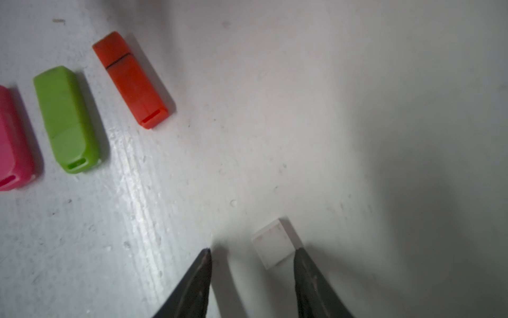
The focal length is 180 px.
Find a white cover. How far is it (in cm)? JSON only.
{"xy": [274, 242], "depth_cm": 9.7}
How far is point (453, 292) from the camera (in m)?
0.094
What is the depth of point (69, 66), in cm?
10.9
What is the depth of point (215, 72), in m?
0.107
